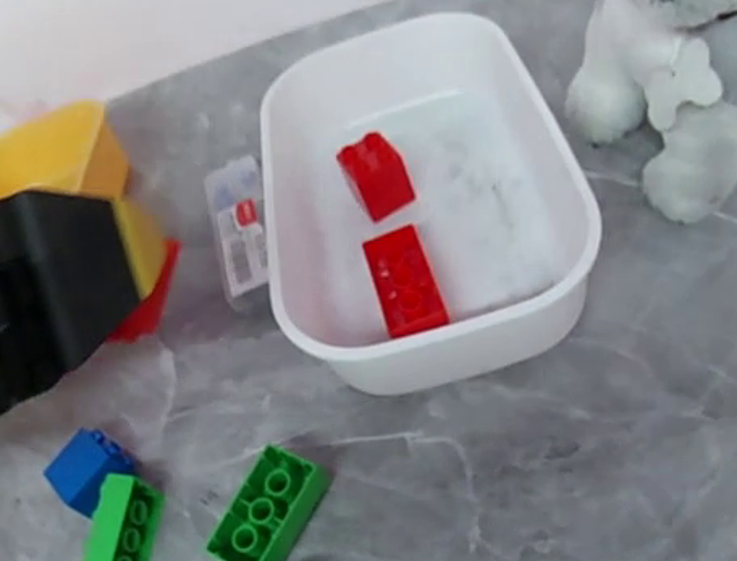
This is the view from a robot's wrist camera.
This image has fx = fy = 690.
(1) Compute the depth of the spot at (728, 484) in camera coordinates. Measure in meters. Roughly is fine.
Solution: 0.27
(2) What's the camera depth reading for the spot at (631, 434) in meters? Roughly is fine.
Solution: 0.30
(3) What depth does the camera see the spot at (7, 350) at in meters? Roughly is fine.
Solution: 0.19
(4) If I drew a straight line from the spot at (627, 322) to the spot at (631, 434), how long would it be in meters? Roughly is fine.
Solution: 0.06
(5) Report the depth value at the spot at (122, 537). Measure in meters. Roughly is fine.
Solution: 0.32
